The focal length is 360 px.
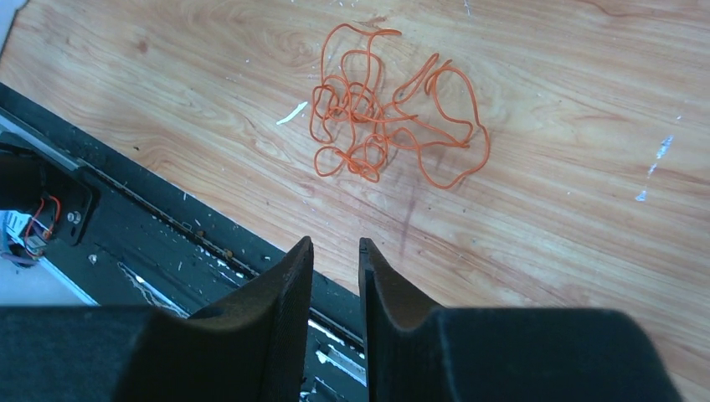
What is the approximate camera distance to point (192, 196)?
0.35 meters

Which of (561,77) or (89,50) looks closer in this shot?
(561,77)

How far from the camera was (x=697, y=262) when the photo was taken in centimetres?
20.7

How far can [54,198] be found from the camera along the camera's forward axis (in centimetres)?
41.0

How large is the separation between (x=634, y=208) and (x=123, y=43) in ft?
1.63

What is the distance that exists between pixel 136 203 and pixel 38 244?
0.16 meters

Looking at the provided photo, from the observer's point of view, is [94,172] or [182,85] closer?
[182,85]

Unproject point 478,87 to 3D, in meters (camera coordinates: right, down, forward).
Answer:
(0.091, -0.080, 0.257)

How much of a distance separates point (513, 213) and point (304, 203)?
0.16 meters

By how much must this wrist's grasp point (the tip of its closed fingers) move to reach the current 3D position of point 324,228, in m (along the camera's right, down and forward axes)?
(-0.016, 0.004, 0.147)

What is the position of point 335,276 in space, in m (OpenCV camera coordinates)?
(-0.013, 0.063, 0.290)

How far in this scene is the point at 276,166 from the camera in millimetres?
315

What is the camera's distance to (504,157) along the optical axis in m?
0.25

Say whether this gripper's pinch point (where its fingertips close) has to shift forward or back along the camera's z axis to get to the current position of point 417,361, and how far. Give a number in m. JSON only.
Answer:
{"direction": "back", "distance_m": 0.108}

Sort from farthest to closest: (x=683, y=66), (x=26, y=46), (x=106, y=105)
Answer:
(x=26, y=46)
(x=106, y=105)
(x=683, y=66)

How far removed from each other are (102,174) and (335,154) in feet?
0.97

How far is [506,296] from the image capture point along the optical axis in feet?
0.80

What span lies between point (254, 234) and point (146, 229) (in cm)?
13.7

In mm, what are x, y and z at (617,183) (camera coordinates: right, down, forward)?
(166, -9, 223)

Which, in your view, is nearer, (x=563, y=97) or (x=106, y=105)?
(x=563, y=97)

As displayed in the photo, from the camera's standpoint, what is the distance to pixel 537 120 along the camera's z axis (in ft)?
0.79

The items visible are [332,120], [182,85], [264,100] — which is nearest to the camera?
[332,120]

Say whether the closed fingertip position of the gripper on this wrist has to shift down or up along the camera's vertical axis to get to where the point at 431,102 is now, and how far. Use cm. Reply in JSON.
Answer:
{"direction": "up", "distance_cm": 9.1}

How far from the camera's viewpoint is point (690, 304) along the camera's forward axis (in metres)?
0.21

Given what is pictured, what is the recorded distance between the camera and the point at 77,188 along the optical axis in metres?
0.40

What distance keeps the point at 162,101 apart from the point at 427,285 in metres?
0.32

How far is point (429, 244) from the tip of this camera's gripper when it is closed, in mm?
132
